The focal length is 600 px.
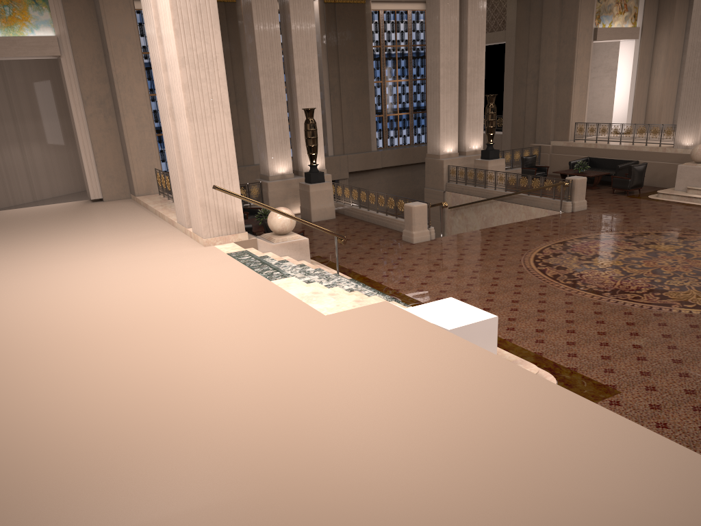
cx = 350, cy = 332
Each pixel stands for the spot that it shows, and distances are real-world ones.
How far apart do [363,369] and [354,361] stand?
191 mm

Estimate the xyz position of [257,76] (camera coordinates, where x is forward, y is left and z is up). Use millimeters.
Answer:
(15750, 2440, 6680)

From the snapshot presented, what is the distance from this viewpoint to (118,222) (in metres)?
12.1

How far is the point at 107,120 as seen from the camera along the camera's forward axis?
14237 mm

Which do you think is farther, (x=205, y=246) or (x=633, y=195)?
(x=633, y=195)

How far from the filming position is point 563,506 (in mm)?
3366

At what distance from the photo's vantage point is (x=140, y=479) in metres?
3.84

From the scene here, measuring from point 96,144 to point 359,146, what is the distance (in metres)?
12.9

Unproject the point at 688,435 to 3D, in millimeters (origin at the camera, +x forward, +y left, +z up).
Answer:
(5666, -3174, -967)

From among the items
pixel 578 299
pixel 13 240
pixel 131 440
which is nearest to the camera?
pixel 131 440

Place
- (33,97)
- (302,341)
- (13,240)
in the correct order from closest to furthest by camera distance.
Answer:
(302,341) → (13,240) → (33,97)

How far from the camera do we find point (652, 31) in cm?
2185

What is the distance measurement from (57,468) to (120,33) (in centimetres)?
1223

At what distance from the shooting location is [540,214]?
1585 cm

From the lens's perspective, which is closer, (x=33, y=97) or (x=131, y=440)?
(x=131, y=440)

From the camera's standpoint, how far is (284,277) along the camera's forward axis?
25.7ft

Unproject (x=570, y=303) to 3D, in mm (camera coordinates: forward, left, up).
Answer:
(9099, -3320, 430)

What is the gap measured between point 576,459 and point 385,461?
1.19 m

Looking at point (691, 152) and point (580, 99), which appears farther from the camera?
point (580, 99)

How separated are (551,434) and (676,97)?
923 inches

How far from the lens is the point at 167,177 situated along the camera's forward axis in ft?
43.4

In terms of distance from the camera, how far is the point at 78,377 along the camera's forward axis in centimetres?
532

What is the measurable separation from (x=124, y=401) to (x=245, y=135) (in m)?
19.6
